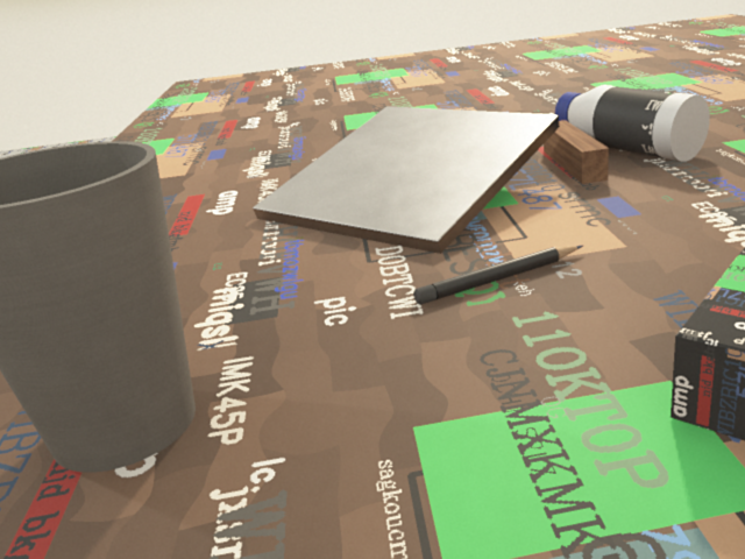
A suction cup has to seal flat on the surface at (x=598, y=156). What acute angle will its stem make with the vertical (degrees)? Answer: 89 degrees
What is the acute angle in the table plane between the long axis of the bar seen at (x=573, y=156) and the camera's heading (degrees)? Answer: 1 degree
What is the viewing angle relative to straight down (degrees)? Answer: 65 degrees
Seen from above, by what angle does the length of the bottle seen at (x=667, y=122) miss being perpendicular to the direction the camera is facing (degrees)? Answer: 57 degrees
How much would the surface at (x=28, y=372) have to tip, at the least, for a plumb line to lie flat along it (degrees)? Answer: 7 degrees
